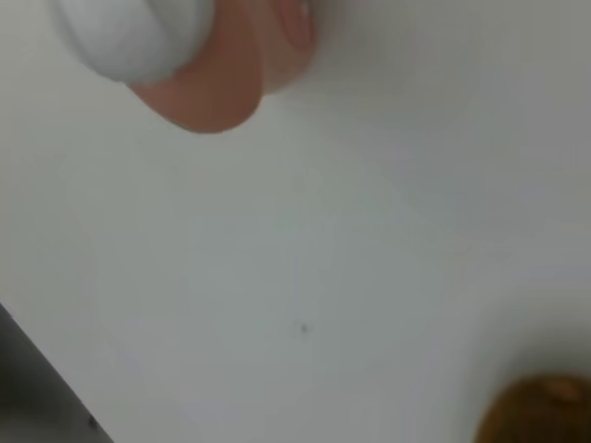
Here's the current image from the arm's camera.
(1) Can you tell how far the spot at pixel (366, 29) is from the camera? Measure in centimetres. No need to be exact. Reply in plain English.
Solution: Maybe 24 cm.
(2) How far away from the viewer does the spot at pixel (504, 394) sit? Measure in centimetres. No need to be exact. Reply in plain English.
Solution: About 26 cm.
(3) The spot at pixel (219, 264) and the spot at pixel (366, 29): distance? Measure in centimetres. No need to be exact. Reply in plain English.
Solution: I get 9 cm.
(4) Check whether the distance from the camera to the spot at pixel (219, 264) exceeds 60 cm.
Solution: No
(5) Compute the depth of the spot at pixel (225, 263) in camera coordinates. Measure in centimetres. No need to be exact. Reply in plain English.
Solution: 27 cm.
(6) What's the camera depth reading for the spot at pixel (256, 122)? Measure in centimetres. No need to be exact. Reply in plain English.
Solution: 26 cm or so.
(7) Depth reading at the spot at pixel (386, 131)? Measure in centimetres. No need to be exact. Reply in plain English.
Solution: It's about 25 cm away.
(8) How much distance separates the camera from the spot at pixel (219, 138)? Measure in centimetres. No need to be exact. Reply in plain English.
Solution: Close to 26 cm.
